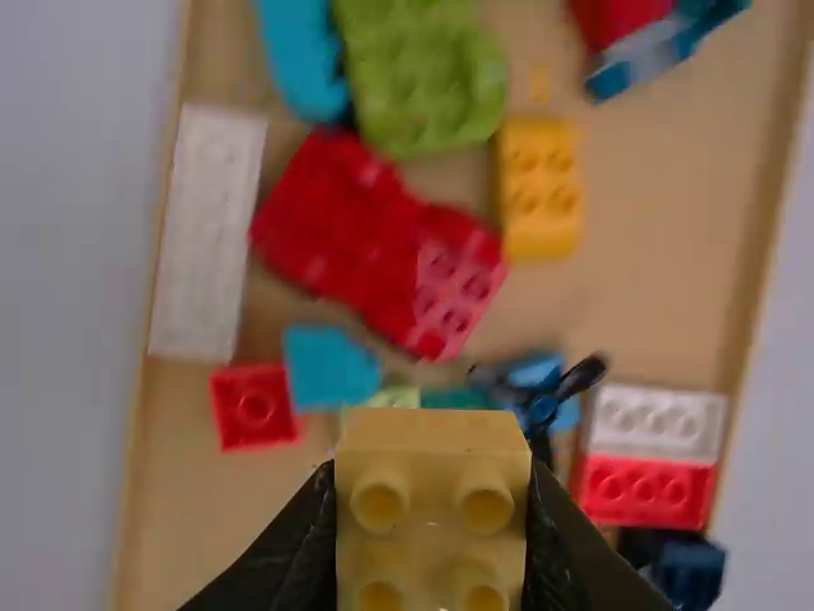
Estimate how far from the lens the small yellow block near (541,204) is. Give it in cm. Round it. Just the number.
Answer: 20
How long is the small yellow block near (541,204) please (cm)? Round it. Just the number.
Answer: 6
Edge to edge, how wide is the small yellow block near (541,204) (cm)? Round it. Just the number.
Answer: 3
